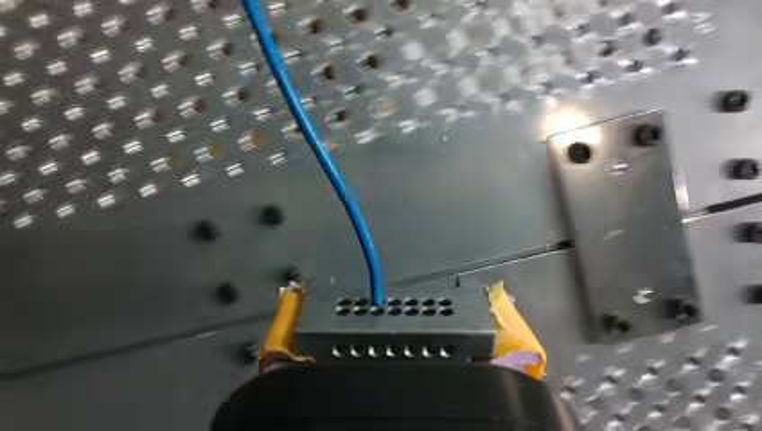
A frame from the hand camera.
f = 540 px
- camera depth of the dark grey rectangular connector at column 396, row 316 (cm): 11
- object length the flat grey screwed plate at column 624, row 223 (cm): 10
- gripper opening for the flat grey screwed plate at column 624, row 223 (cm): 5
